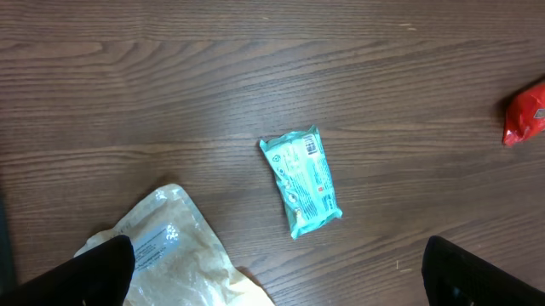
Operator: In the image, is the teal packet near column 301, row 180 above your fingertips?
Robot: Yes.
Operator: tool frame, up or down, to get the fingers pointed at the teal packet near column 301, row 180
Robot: Down.
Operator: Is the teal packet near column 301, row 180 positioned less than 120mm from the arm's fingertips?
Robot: No.
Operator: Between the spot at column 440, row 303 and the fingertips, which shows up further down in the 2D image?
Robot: The spot at column 440, row 303.
